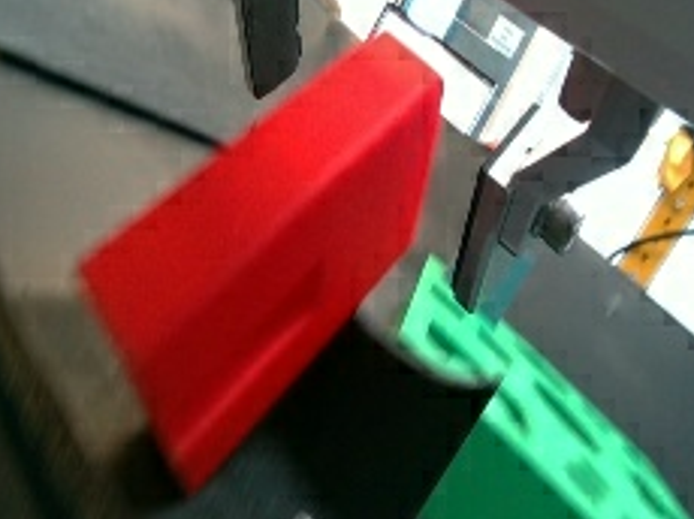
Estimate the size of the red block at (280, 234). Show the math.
Physical size ≈ 9.5 cm
Edge pixels: (134, 381), (435, 80)
Size in the image = √((435 − 134)² + (381 − 80)²) = 426 px
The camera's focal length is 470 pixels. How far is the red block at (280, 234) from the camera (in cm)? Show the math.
Depth = focal length × physical size ÷ size in the image = 470 × 9.5 ÷ 426 = 10.5 cm
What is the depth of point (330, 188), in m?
0.112
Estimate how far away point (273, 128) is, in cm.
11.5
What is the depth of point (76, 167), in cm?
24.2
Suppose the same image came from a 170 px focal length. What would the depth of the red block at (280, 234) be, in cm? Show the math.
Depth = focal length × physical size ÷ size in the image = 170 × 9.5 ÷ 426 = 3.8 cm
